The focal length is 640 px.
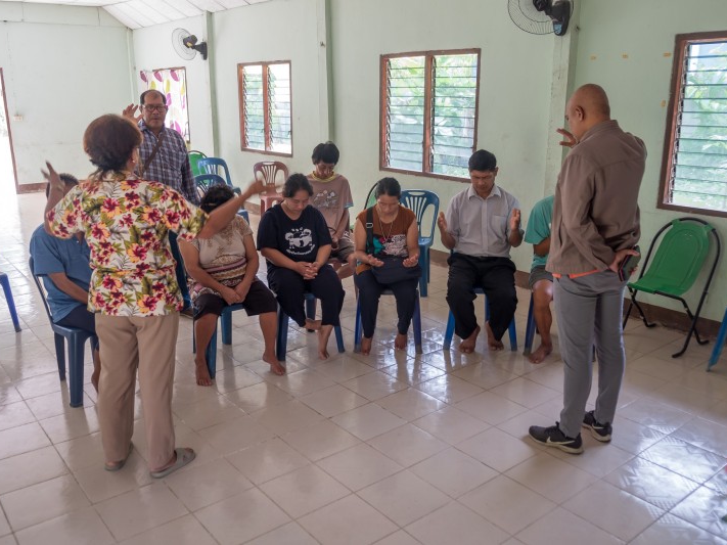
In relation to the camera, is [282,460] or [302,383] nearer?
[282,460]

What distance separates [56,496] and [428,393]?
1832 mm

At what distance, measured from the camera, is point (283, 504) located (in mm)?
2482

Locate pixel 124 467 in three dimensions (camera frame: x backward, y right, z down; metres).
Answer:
(-2.72, -1.02, 0.83)

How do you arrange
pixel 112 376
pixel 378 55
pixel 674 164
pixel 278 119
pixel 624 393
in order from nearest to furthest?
1. pixel 112 376
2. pixel 624 393
3. pixel 674 164
4. pixel 378 55
5. pixel 278 119

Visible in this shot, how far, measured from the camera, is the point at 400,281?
389 centimetres

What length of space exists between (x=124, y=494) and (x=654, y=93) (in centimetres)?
387

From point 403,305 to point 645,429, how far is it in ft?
4.85

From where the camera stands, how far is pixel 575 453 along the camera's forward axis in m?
2.83

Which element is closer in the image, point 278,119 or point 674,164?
point 674,164

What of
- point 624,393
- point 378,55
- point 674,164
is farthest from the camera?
point 378,55

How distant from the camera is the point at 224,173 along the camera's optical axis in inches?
346

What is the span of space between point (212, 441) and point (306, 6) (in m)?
5.44

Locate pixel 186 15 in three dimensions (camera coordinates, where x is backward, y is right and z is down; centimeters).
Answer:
(-916, -254, -368)

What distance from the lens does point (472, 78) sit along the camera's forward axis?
5.39 meters

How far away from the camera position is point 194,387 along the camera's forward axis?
3.51 metres

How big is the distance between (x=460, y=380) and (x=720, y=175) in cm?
212

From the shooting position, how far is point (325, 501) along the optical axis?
251 centimetres

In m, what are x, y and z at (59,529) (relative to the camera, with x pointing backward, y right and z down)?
(-2.32, -1.11, 0.94)

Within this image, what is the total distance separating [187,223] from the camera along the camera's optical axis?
91.6 inches

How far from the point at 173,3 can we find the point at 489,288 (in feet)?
23.5

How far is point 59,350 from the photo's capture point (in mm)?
3530

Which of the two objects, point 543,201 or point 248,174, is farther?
point 248,174
